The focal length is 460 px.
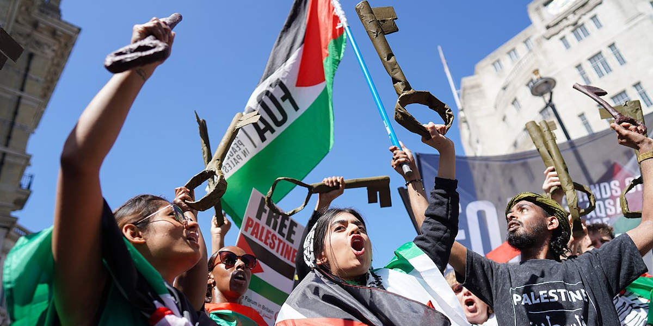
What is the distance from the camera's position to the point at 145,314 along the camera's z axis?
1337 mm

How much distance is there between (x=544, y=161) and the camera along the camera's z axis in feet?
13.5

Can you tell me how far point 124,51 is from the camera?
126 cm

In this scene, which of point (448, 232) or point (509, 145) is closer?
point (448, 232)

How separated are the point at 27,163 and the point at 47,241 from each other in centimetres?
2539

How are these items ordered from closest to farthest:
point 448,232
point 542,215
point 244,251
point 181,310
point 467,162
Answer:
1. point 181,310
2. point 448,232
3. point 542,215
4. point 244,251
5. point 467,162

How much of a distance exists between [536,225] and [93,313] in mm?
2651

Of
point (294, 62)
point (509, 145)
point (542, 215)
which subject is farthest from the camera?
point (509, 145)

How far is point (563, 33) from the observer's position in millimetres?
32781

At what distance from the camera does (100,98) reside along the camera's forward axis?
1.19 metres

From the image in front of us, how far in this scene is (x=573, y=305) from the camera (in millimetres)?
2348

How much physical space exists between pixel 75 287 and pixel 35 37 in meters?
26.7

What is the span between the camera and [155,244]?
1.69m

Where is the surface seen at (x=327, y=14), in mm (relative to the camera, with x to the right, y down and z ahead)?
(16, -1711, 5270)

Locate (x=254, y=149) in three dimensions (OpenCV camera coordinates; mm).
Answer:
(-777, -144, 4918)

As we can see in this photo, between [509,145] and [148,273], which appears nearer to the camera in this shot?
[148,273]

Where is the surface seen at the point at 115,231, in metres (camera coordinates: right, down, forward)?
(-0.59, 0.19, 1.27)

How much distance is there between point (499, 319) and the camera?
2.53 meters

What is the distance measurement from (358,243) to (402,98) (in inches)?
32.8

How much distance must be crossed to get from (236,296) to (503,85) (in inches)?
1577

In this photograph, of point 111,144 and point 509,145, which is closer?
point 111,144

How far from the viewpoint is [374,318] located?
184cm

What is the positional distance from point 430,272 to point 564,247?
4.49 ft
